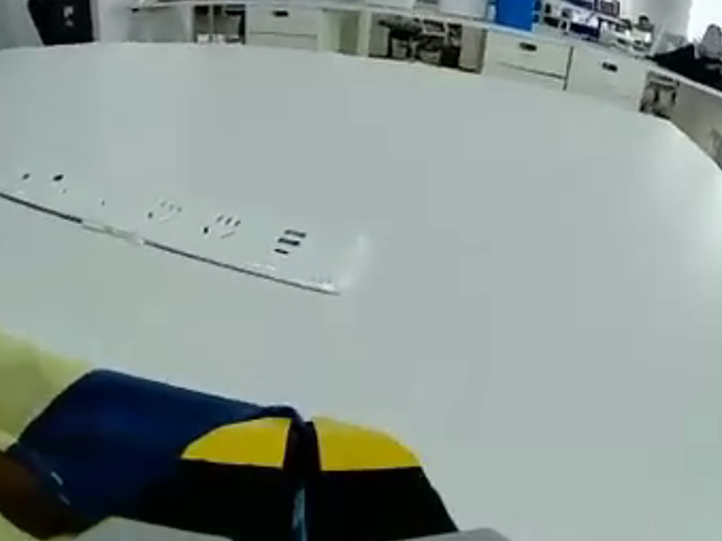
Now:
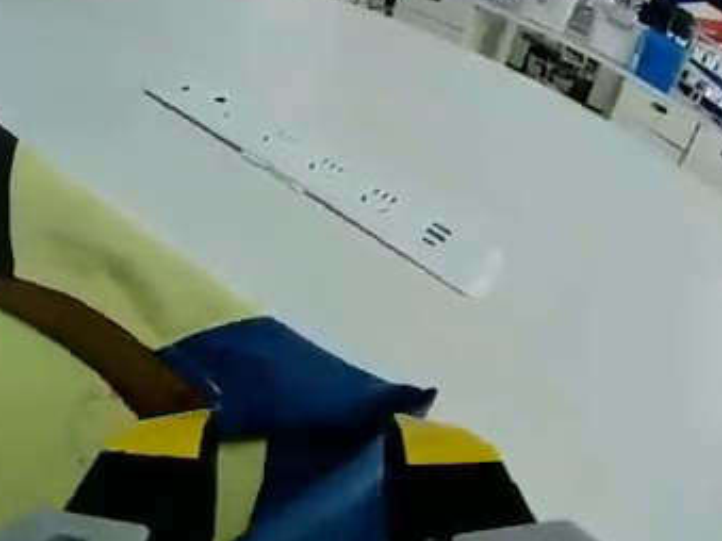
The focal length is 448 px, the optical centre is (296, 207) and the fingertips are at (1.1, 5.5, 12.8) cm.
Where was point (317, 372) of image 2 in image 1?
[147, 427]
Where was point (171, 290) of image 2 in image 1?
[4, 382]
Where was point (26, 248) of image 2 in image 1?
out of view
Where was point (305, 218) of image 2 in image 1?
[150, 267]
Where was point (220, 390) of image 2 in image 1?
[62, 480]
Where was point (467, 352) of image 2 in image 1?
[345, 351]
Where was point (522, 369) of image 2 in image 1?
[416, 349]
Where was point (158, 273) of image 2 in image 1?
out of view
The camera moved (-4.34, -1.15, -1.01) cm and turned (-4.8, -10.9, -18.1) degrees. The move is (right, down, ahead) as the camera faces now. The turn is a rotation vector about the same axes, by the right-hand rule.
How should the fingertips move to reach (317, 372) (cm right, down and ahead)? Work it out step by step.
Match in image 1: (147, 427)
Lens distortion: too large to triangulate
Depth by eye: about 15.5 cm
Right of the camera: about 0.8 cm
Down from the camera: about 6.0 cm
Offset = (right, down, depth) - fingertips = (0.8, 6.0, 15.5) - (1.1, 5.5, 12.8) = (-0.3, 0.5, 2.7) cm
Between the fingers? no
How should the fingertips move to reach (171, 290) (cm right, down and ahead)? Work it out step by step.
Match in image 1: (4, 382)
Lens distortion: too large to triangulate
Depth by eye: about 18.0 cm
Right of the camera: about -5.2 cm
Down from the camera: about 3.5 cm
Offset = (right, down, depth) - fingertips = (-5.2, 3.5, 18.0) - (1.1, 5.5, 12.8) = (-6.3, -2.0, 5.2) cm
Between the fingers? no
